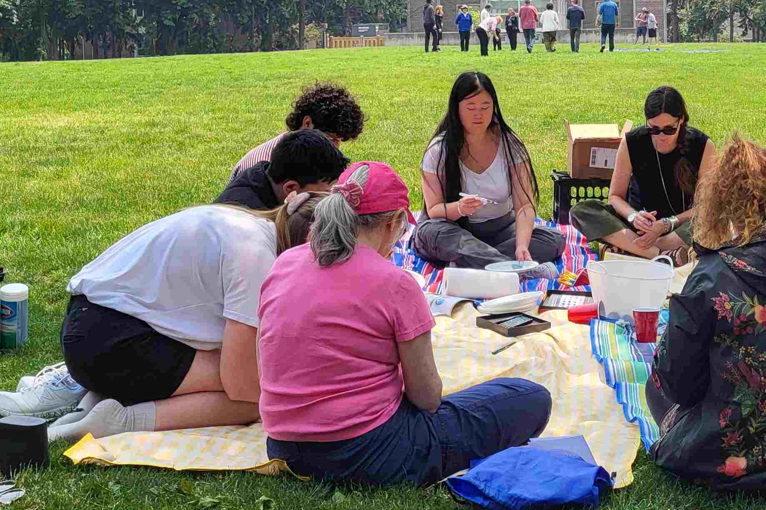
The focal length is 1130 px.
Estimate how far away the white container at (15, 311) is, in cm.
587.5
